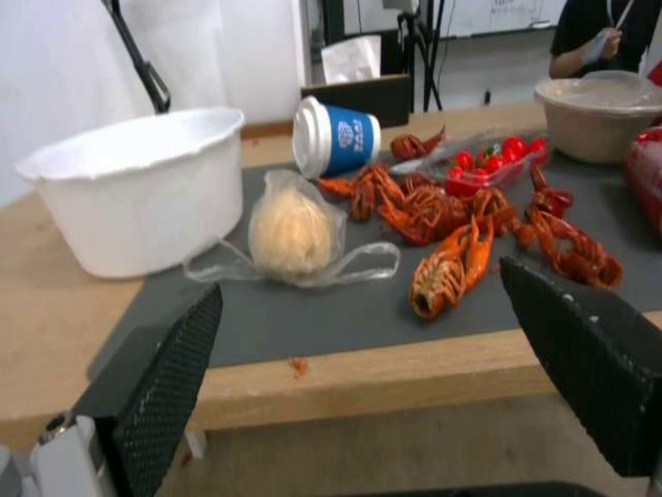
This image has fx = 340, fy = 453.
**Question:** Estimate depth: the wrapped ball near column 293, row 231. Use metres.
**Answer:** 0.294 metres

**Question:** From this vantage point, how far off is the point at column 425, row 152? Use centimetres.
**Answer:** 52.3 centimetres

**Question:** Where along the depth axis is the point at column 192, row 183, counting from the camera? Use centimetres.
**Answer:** 32.4 centimetres

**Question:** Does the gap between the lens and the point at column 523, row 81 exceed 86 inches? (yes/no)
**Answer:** yes

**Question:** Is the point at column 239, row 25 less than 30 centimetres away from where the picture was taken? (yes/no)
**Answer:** no

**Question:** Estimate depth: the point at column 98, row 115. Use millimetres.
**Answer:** 777 millimetres

